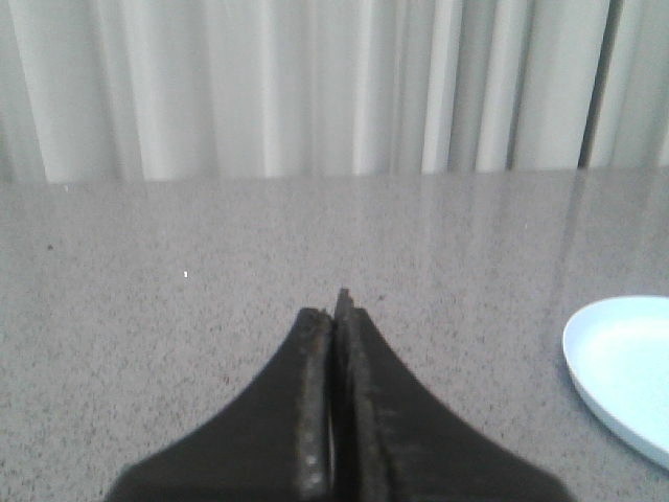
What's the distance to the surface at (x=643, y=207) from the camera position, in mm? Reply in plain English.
From the lens, the surface at (x=643, y=207) is about 653 millimeters away.
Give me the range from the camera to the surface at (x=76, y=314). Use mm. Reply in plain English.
The distance between the lens and the surface at (x=76, y=314) is 437 millimeters.
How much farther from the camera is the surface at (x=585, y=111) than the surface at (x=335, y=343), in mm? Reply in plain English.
From the viewpoint, the surface at (x=585, y=111) is farther than the surface at (x=335, y=343) by approximately 655 millimeters.
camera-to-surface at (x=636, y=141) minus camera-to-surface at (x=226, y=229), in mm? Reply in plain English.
The surface at (x=636, y=141) is farther from the camera than the surface at (x=226, y=229) by 214 millimeters.
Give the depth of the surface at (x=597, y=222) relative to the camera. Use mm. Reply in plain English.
In this image, the depth of the surface at (x=597, y=222) is roughly 613 millimeters.
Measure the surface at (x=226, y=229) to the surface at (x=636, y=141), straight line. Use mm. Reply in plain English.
The surface at (x=226, y=229) and the surface at (x=636, y=141) are 649 millimeters apart.
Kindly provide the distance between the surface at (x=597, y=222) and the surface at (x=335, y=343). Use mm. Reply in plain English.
Going straight from the surface at (x=597, y=222) to the surface at (x=335, y=343) covers 589 millimeters.
